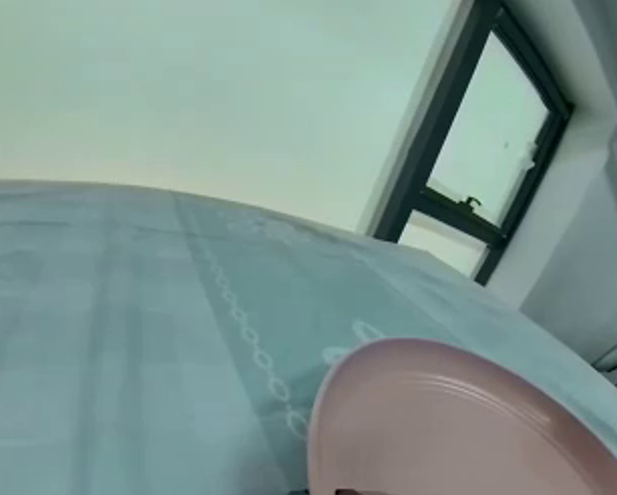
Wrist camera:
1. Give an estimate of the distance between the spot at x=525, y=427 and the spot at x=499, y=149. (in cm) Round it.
157
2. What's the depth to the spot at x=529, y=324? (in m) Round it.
0.56
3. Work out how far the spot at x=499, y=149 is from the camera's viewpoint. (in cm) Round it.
138
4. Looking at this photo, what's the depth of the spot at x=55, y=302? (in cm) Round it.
17
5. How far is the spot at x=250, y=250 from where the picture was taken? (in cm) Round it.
38
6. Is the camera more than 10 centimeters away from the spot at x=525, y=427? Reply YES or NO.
YES
